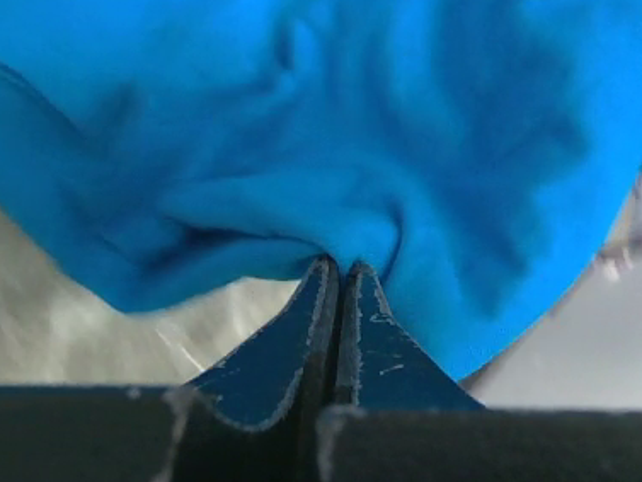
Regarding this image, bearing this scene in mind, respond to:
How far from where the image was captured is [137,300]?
0.698ft

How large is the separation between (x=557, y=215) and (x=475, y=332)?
34 mm

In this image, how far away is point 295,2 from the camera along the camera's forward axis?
23.7cm

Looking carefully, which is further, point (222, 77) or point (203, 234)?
point (222, 77)

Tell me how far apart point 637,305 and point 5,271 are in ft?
1.593

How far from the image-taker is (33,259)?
0.215 m

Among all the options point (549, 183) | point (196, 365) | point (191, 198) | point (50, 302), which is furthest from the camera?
point (196, 365)

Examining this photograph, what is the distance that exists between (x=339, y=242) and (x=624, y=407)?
1.539 ft

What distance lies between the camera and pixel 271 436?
0.047m

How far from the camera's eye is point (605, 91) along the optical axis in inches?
6.14

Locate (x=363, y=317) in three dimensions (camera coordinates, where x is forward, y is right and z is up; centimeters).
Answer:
(10.9, 0.7, -1.2)

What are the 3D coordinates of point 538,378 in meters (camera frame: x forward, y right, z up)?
(0.432, 0.143, -0.090)

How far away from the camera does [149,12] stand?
0.736 ft

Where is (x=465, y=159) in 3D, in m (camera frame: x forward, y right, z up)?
(0.167, 0.037, 0.021)

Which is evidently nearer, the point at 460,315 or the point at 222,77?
the point at 460,315

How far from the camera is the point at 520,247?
0.155m

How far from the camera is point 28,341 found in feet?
0.713

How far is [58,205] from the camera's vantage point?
0.211 m

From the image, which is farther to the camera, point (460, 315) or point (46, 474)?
point (460, 315)

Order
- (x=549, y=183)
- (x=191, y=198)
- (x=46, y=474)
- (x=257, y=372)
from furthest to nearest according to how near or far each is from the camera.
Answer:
(x=191, y=198) > (x=549, y=183) > (x=257, y=372) > (x=46, y=474)

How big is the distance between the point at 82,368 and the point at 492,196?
0.490 ft

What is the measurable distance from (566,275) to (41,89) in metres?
0.160

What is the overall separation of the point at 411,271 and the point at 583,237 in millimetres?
43
